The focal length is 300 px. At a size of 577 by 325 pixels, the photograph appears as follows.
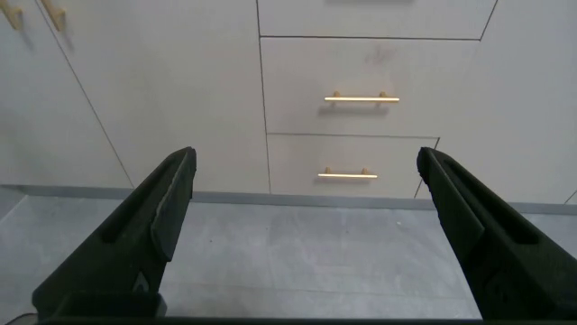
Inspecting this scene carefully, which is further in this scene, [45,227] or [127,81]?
[45,227]

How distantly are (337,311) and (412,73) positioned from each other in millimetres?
537

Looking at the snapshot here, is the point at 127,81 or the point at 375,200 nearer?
the point at 127,81

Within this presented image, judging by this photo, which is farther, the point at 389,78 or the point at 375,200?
the point at 375,200

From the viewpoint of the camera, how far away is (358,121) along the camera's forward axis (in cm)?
63.4

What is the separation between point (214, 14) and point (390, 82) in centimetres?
34.8

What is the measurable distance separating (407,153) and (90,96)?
28.19 inches

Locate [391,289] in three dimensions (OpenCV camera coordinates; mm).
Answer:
(255, 306, 707)

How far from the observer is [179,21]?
1.710 feet

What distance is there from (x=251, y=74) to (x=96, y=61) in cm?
30.7

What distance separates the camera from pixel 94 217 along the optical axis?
0.888m

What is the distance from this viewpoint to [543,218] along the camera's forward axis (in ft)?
2.850

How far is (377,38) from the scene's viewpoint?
1.708 feet

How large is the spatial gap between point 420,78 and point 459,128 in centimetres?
16.1

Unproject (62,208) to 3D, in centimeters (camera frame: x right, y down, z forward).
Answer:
(-68.7, 14.5, 90.9)

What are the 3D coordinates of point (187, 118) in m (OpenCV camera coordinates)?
(-0.218, -0.097, 0.660)

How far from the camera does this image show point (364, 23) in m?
0.505

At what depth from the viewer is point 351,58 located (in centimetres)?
54.5

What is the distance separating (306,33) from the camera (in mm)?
523

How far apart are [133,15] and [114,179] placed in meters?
0.460

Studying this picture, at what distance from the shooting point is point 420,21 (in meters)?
0.499
